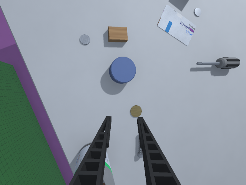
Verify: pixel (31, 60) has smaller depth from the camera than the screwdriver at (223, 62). yes
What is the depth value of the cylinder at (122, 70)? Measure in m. 0.221 metres
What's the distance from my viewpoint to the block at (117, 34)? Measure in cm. 23.0 centimetres
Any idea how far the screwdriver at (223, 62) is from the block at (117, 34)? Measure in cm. 24.5 centimetres
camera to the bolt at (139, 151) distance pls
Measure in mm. 246 millimetres
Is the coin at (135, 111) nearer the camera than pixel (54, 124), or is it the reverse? pixel (54, 124)
